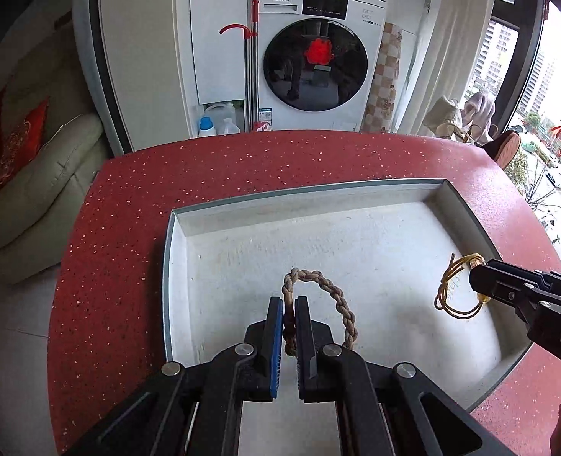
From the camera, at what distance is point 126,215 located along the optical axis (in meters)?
0.23

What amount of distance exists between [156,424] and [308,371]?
53 mm

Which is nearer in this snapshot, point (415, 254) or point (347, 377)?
point (347, 377)

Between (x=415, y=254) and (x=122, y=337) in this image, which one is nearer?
(x=122, y=337)

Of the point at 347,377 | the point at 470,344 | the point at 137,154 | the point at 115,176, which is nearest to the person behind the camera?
the point at 347,377

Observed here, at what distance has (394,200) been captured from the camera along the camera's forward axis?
0.23 m

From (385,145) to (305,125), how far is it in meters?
0.94

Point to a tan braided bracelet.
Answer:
[341,303]

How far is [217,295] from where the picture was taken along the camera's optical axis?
171 millimetres

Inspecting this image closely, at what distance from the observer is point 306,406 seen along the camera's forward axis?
122 millimetres

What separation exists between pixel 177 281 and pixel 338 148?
0.26 metres

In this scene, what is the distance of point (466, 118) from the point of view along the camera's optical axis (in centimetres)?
60.4

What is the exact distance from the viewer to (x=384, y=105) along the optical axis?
1130 mm

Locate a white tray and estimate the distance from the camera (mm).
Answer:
(226,215), 197 mm

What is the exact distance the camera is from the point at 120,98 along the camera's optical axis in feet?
2.00

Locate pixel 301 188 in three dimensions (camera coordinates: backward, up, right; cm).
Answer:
(-19.7, 3.4, 1.7)

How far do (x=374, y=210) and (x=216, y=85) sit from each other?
3.443 feet

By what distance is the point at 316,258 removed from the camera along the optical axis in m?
0.19

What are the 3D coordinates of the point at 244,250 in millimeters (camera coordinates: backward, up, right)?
(-197, -18, -30)

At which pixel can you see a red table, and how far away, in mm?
[134, 196], 244 mm
